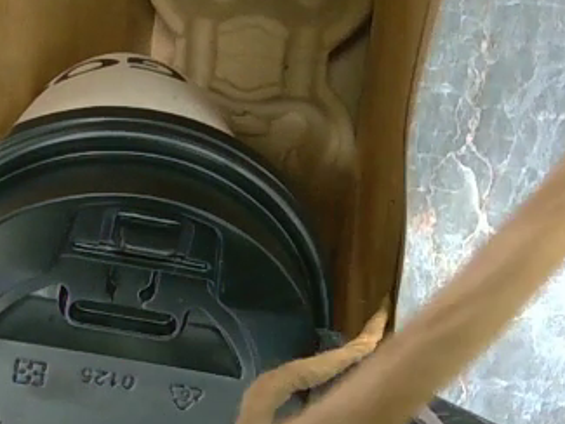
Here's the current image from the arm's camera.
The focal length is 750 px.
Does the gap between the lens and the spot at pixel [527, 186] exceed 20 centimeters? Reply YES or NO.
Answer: YES
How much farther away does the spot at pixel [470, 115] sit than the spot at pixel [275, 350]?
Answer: Seen from the camera, the spot at pixel [470, 115] lies further off than the spot at pixel [275, 350] by about 24.4 centimeters.
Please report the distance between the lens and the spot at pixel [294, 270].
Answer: As far as I can tell, the spot at pixel [294, 270] is 13.6 centimeters from the camera.
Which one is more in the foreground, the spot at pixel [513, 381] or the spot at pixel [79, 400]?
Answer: Of the spot at pixel [79, 400] and the spot at pixel [513, 381], the one nearer the lens is the spot at pixel [79, 400].
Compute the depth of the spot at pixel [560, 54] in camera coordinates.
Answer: From the lens, the spot at pixel [560, 54] is about 36.9 centimeters away.
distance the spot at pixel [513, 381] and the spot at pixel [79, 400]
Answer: The segment joining the spot at pixel [513, 381] and the spot at pixel [79, 400] has a length of 30.6 centimeters.
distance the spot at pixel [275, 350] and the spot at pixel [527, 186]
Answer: The segment joining the spot at pixel [275, 350] and the spot at pixel [527, 186] has a length of 27.0 centimeters.
